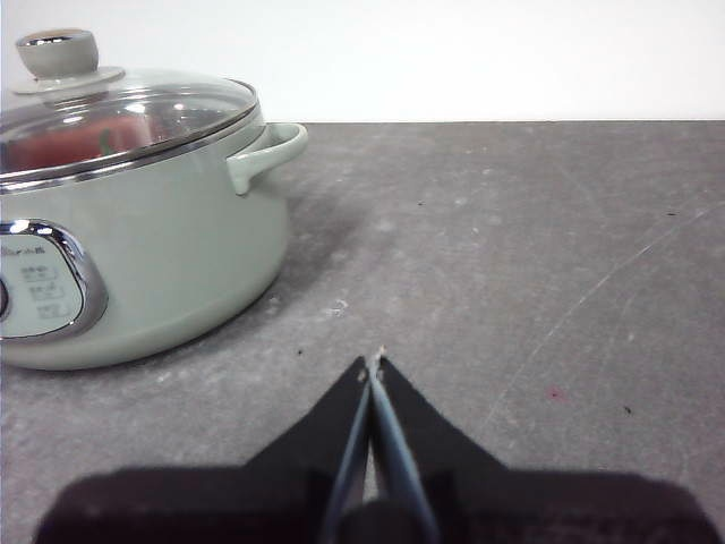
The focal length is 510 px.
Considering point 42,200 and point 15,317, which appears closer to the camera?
point 42,200

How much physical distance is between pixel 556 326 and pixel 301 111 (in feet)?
2.030

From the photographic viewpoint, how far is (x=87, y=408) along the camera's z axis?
31.0 cm

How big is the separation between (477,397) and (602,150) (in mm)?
436

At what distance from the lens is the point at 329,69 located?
781 millimetres

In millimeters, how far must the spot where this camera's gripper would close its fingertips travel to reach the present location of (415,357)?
195

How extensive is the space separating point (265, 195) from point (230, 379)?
4.88 inches

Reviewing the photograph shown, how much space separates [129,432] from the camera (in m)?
0.291

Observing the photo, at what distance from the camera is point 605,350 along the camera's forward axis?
1.034 feet

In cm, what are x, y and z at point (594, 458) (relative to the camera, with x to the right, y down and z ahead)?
(10.9, 9.2, 25.2)

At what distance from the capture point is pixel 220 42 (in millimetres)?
801

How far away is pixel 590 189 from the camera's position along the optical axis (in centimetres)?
51.5

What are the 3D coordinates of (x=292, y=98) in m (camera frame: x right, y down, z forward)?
(-0.126, -0.276, 0.821)

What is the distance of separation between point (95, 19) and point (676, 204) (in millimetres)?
881

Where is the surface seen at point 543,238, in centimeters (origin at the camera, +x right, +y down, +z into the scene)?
(14.7, -2.7, 43.9)

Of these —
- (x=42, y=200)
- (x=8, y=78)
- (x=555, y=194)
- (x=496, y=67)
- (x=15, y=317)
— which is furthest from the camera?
(x=8, y=78)

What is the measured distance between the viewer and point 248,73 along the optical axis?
2.683 ft

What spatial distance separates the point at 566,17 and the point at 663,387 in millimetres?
546

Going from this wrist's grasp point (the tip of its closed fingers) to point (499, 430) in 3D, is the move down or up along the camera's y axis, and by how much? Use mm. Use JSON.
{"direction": "down", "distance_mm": 59}

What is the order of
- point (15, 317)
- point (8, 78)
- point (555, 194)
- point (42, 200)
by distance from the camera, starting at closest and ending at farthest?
1. point (42, 200)
2. point (15, 317)
3. point (555, 194)
4. point (8, 78)

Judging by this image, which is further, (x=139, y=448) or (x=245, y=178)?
(x=245, y=178)

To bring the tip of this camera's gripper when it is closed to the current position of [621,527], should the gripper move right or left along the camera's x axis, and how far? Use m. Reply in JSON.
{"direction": "right", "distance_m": 0.026}

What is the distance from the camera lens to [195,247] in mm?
312

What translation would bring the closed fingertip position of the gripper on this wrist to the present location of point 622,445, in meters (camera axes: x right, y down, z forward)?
(0.125, 0.062, 0.123)

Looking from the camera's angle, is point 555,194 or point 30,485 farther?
point 555,194

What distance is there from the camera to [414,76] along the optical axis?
75.2cm

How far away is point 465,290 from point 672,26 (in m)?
0.502
